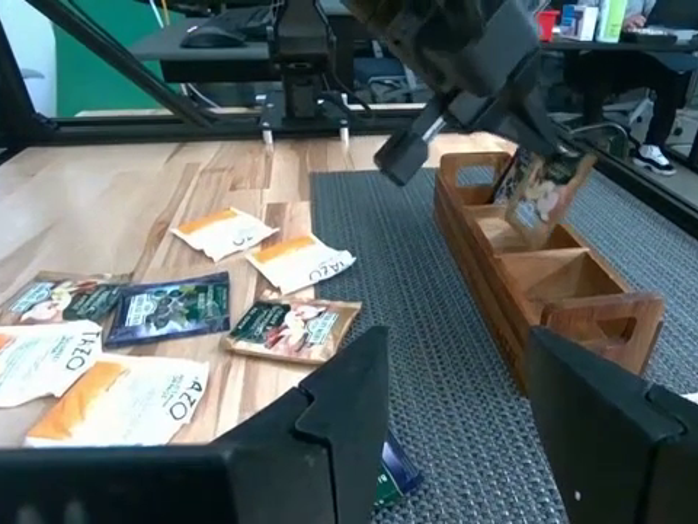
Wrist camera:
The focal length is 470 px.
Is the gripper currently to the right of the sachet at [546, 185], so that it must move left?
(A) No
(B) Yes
(A)
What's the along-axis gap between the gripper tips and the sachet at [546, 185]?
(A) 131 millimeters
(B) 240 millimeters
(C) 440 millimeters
(B)
